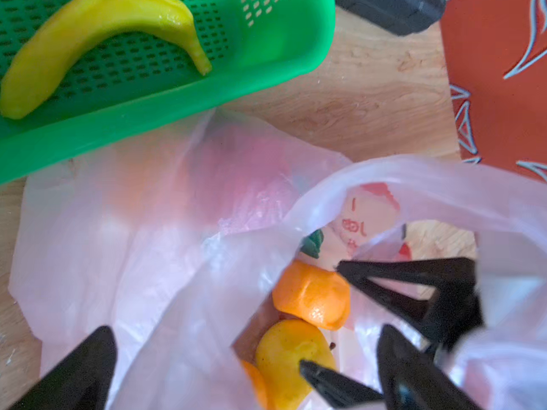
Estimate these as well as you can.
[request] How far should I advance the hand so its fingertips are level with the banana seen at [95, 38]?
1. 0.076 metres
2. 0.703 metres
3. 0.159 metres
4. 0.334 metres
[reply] 3
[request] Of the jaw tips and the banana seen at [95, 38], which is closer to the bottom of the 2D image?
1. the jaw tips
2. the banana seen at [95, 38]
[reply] 1
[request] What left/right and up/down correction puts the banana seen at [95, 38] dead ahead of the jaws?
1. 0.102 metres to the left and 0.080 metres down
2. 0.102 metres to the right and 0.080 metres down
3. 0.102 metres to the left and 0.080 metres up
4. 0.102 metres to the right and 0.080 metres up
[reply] 3
